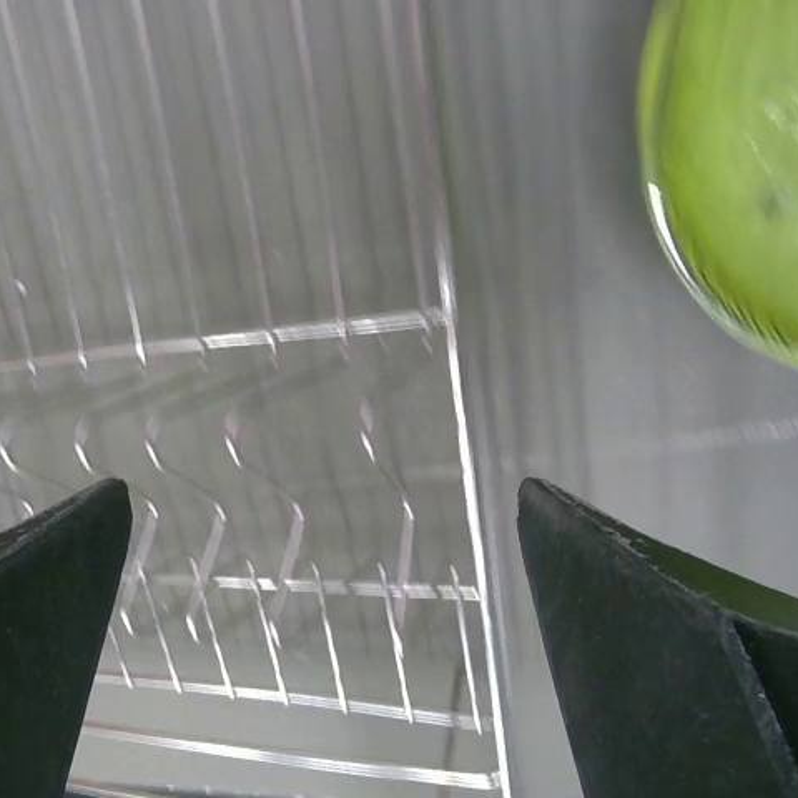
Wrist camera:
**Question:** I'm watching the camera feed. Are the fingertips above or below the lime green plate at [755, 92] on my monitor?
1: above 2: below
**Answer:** 2

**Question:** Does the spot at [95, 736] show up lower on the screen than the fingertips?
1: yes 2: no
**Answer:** 1

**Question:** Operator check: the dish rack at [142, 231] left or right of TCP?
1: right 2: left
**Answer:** 2

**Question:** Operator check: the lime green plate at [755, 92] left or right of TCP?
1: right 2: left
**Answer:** 1

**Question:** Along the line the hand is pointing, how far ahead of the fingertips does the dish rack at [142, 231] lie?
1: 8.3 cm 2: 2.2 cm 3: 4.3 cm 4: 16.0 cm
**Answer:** 4

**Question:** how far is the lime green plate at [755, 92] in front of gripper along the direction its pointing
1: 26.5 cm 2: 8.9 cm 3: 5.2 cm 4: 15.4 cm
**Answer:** 2

